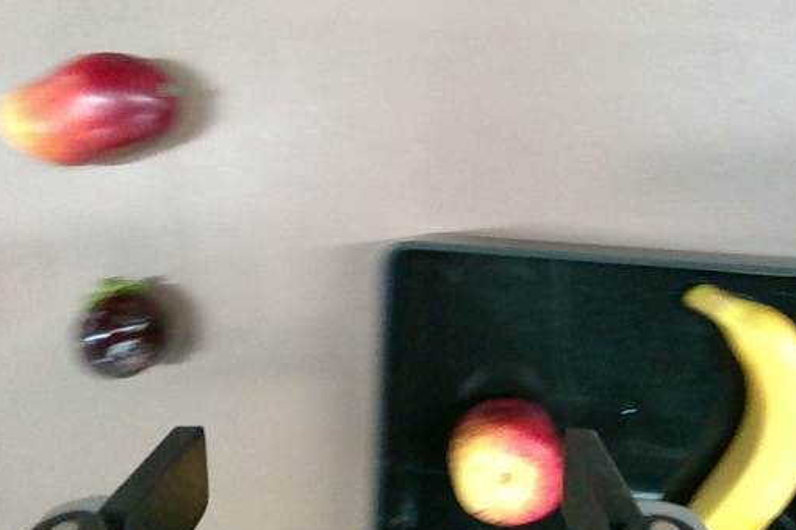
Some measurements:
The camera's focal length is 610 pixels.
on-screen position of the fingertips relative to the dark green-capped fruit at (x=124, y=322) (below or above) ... Below.
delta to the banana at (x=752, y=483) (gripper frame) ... Right 0.215 m, down 0.112 m, forward 0.199 m.
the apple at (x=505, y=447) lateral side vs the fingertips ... Right.
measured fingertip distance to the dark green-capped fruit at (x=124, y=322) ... 0.300 m.
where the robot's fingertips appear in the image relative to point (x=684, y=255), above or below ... Below.
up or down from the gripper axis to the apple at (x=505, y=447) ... Down.
